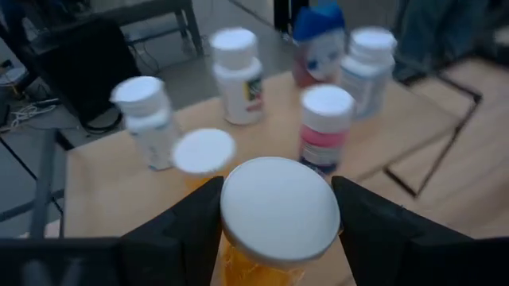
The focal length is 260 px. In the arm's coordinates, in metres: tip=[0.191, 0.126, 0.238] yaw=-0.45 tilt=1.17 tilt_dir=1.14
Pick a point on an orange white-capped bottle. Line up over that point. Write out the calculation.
Orange white-capped bottle: at (274, 218)
Spot straight below the gripper: (280, 190)
Error right in the picture: about -0.003 m
Error up in the picture: about -0.019 m
Picture right, in the arm's axes = (cos(yaw), sin(yaw)) = (cos(-0.45), sin(-0.45)) = (0.900, -0.435)
Picture up, in the arm's axes = (-sin(yaw), cos(yaw)) = (0.435, 0.900)
Move = error right * picture right + error up * picture up = -0.003 * (0.900, -0.435) + (-0.019) * (0.435, 0.900) = (-0.011, -0.016) m
Goal = tip + move = (0.191, 0.126) + (-0.011, -0.016) = (0.180, 0.110) m
Distance to move = sqrt((-0.011)^2 + (-0.016)^2) = 0.019 m
Lined up to begin with (within 0.02 m)? 0.019 < 0.02, so yes
